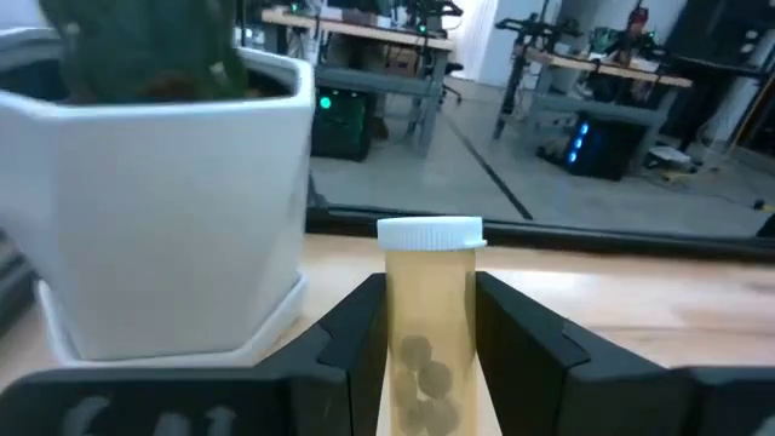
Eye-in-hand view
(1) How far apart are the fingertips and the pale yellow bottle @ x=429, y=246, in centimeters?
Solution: That's about 2.1 centimeters.
